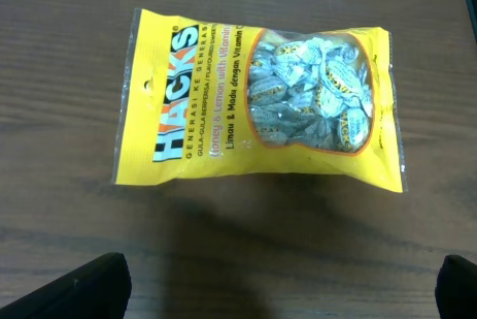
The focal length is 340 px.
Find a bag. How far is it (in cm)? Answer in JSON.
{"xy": [251, 100], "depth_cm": 18.6}
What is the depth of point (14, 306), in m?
0.063
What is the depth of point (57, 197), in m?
0.192
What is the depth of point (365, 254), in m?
0.196
